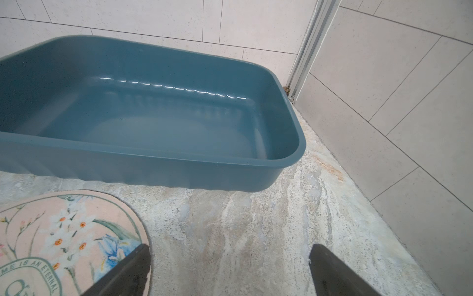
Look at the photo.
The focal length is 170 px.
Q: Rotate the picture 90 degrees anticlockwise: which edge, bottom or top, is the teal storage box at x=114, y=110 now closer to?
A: Bottom.
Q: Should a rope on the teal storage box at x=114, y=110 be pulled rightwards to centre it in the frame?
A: Yes.
